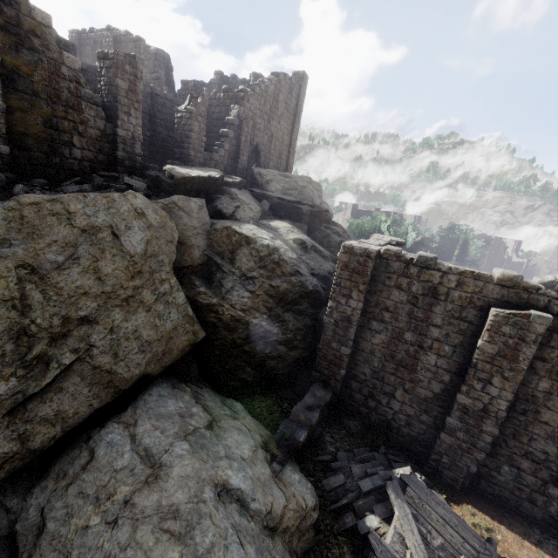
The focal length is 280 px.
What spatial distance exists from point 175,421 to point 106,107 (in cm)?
1373

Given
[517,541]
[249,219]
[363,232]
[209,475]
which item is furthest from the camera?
[363,232]

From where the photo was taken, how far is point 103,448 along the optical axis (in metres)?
7.12

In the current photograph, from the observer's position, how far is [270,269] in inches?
477

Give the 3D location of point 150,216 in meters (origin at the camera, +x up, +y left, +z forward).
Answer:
(2.21, 4.56, 9.88)

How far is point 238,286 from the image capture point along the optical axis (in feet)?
38.4

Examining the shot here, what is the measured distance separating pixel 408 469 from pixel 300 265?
8.37 m

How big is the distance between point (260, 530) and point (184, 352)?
18.8ft

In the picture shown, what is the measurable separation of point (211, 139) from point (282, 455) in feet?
73.8

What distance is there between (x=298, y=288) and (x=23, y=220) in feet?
30.2

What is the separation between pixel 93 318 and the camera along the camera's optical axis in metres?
8.05

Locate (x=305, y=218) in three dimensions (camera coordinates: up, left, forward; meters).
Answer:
(4.49, -1.97, 20.69)

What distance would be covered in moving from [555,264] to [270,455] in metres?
87.7

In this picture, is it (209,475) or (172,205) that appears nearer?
(209,475)

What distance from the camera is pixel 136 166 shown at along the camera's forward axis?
14.0 m

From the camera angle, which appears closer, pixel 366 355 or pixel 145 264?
pixel 145 264

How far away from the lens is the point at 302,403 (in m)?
10.5

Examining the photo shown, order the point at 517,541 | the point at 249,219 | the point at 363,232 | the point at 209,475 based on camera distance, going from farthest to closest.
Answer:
the point at 363,232 > the point at 249,219 > the point at 517,541 > the point at 209,475

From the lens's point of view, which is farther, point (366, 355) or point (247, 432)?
point (366, 355)

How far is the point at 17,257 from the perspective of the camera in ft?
23.1

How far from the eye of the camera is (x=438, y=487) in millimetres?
9516

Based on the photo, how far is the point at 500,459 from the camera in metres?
9.34

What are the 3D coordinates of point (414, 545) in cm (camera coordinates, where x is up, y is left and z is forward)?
(-629, -320, 659)
